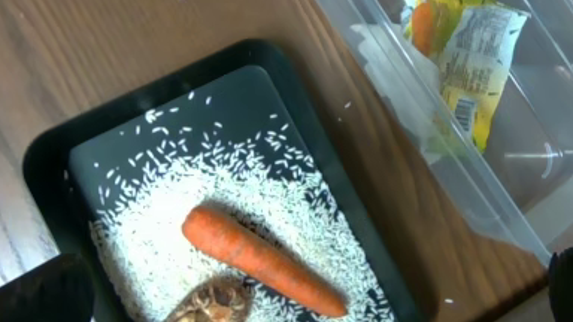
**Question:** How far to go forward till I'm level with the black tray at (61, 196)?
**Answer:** 20.1 centimetres

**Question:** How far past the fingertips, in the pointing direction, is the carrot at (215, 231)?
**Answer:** 18.9 centimetres

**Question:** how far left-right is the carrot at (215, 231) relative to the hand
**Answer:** 7.3 centimetres left

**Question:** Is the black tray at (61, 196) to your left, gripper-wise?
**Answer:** yes

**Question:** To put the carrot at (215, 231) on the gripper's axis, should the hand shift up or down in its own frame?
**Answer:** down

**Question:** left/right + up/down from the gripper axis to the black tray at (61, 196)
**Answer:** 18.1 centimetres left / 13.2 centimetres down

